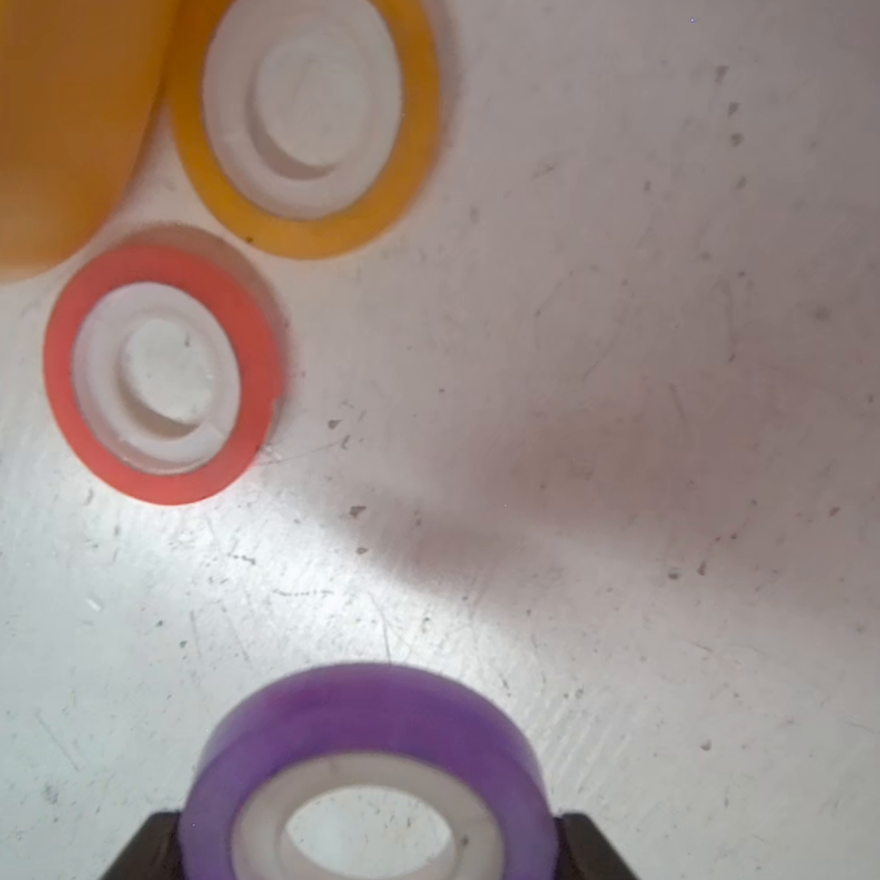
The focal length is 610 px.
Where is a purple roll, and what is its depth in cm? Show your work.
Location: (364, 724)
Endpoints: (182, 848), (545, 796)
Size in pixels = √((545 − 182)² + (848 − 796)²) = 367 px
Physical size ≈ 5.1 cm
Distance = focal length × physical size ÷ size in pixels = 610 × 5.1 ÷ 367 = 8.5 cm
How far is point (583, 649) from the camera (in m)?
0.151
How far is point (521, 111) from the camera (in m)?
0.121
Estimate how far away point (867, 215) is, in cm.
11.9
